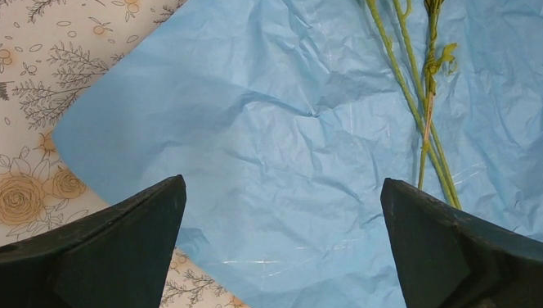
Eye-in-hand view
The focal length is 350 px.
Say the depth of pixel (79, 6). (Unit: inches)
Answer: 12.6 inches
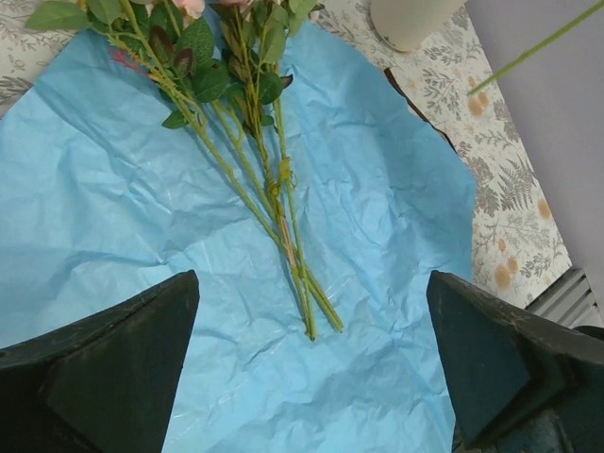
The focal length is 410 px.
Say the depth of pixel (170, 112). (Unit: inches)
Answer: 16.2 inches
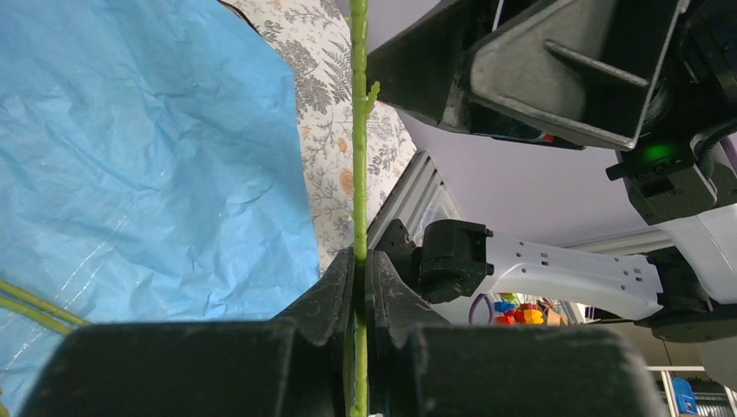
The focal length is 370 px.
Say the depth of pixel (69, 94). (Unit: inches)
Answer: 10.3 inches
